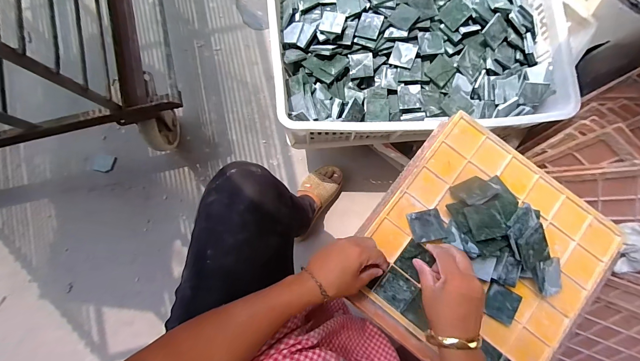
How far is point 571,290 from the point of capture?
0.432 meters

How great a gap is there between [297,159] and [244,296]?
499 mm

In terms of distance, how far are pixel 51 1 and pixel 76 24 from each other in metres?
0.046

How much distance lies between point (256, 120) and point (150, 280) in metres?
0.489

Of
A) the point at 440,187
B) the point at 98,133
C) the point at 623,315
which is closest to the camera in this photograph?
the point at 440,187

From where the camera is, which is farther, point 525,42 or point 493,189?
point 525,42

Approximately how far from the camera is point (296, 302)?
34.9cm

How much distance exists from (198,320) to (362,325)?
0.349 metres

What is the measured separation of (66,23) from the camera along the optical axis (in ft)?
1.444

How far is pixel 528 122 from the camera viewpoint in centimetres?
56.1

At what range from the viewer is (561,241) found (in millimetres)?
440

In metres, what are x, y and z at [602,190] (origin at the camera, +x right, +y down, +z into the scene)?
(0.512, 0.018, 0.531)

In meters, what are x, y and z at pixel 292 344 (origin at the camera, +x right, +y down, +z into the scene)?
(-0.037, 0.220, 0.395)

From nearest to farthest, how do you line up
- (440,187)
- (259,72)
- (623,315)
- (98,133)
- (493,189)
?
1. (493,189)
2. (440,187)
3. (623,315)
4. (98,133)
5. (259,72)

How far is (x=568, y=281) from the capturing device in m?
0.437

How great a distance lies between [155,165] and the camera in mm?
734

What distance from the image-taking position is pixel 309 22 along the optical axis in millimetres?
625

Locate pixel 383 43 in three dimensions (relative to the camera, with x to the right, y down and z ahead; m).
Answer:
(0.129, -0.278, 0.597)

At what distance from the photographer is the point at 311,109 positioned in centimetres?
59.0

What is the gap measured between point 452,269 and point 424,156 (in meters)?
0.184

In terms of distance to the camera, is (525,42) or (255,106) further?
(255,106)

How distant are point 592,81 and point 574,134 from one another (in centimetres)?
23.3

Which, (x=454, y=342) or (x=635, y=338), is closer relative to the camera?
(x=454, y=342)
